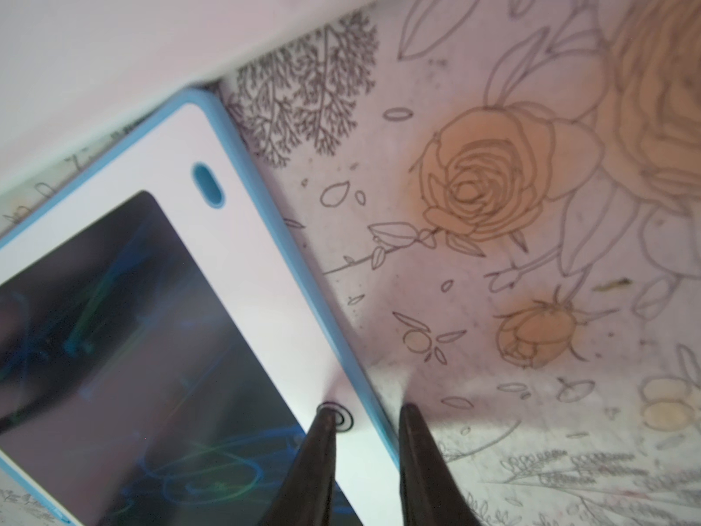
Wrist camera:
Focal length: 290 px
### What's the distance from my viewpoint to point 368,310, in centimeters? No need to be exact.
Maybe 8 cm.

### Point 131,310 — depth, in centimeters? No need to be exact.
9 cm or so.

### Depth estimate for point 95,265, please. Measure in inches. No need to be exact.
Roughly 3 in.

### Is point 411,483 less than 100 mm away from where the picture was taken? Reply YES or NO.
YES.

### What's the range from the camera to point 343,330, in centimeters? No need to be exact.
Roughly 9 cm.

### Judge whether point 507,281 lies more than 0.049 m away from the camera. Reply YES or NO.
YES.

